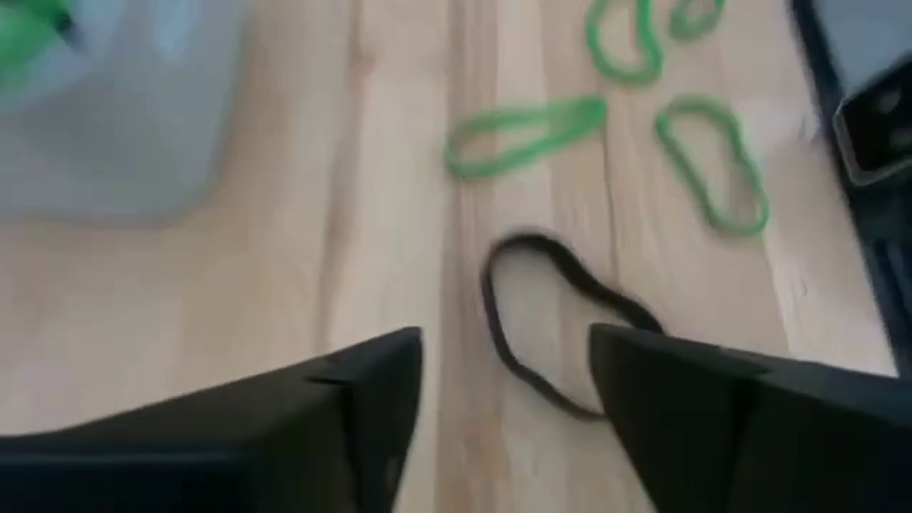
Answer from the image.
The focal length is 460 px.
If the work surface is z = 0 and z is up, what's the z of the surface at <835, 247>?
Its height is 0.0 cm.
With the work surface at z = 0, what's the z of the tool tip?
I'd estimate 6.5 cm.
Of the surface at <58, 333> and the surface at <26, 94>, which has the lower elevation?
It's the surface at <58, 333>.
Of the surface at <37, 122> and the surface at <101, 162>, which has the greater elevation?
It's the surface at <37, 122>.
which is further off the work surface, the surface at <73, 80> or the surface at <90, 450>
It's the surface at <90, 450>.
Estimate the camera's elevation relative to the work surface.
It's 17.4 cm up.
